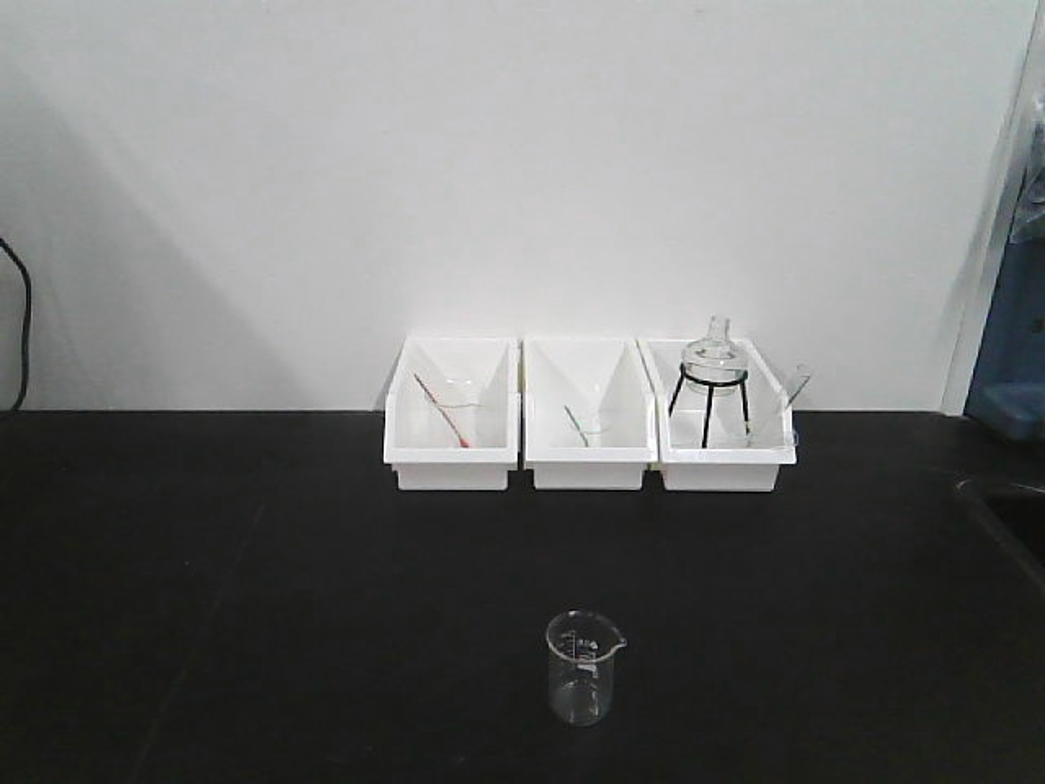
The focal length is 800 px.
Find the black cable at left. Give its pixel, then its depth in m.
(4, 244), 1.034 m
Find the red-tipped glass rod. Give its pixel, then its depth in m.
(461, 438), 1.063 m
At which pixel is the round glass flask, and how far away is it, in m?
(715, 366), 0.967 m
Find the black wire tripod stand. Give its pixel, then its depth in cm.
(740, 381), 104.5 cm
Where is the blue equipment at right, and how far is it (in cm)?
(1006, 392), 109.3 cm
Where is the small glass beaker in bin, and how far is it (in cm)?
(459, 394), 111.4 cm
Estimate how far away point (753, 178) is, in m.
1.028
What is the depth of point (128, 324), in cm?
110.1
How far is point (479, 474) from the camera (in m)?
0.945
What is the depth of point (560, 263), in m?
1.068
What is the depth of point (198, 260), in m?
1.070
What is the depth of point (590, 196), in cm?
102.9
